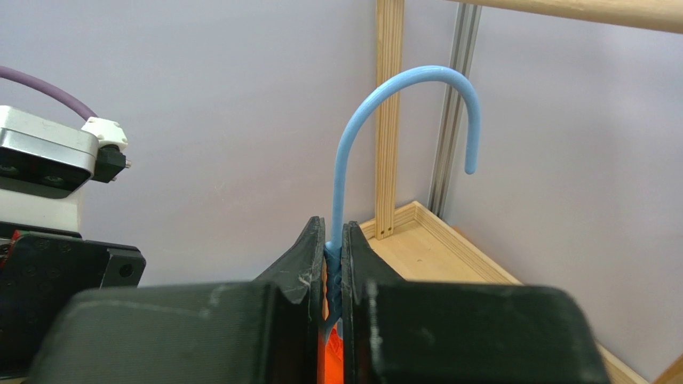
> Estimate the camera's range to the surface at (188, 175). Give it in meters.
0.623 meters
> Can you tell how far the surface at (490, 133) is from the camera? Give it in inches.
27.6 inches
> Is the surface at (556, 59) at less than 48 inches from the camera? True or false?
True
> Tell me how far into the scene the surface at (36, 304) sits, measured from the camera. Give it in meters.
0.178 meters
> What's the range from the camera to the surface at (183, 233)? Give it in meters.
0.685 meters
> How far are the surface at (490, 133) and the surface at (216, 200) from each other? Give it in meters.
0.568 meters
